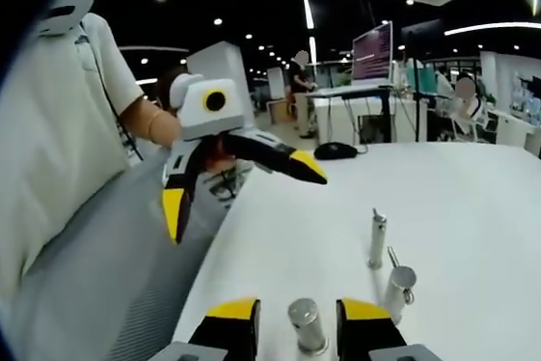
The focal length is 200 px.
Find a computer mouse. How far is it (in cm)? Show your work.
Position in the image: (332, 151)
Opposite edges: (314, 151), (357, 151)
Apparent size = 357 - 314 = 43 px
Physical size ≈ 10.6 cm
Depth = focal length * physical size / apparent size = 200 * 10.6 / 43 = 49.3 cm
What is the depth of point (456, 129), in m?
1.516
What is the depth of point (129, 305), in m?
0.172
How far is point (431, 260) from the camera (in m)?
0.189
